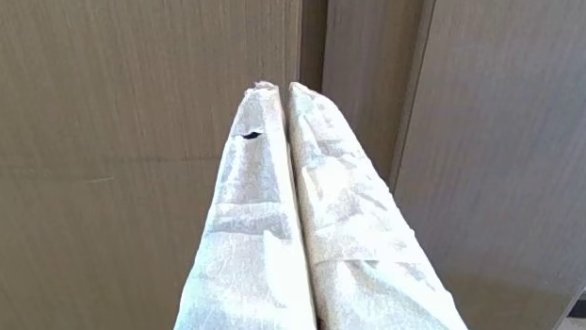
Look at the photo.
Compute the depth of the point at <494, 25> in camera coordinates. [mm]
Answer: The depth is 384mm.
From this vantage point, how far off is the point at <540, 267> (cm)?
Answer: Around 56.2cm.
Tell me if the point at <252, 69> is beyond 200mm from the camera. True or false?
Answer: true
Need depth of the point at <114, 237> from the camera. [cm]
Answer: Close to 45.8cm.
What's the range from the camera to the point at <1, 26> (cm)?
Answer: It's about 32.0cm away.
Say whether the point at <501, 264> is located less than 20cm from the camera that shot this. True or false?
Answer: false
